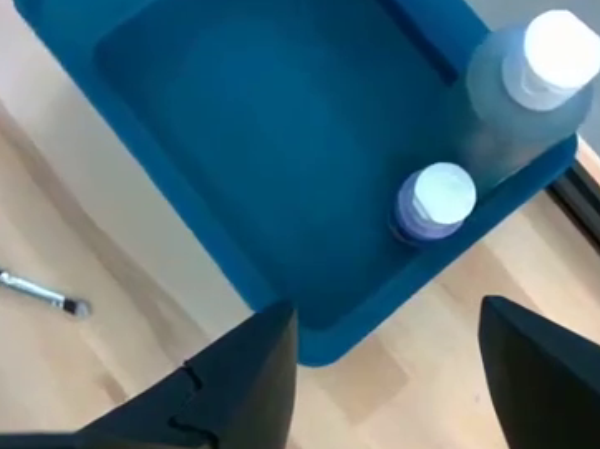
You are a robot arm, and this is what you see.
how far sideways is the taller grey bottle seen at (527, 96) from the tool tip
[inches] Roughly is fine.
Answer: Right: 2 in
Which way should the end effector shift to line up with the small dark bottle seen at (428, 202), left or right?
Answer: Right
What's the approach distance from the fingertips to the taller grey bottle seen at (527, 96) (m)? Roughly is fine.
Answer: 0.10 m
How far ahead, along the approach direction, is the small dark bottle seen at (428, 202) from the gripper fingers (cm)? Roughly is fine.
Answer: 13 cm
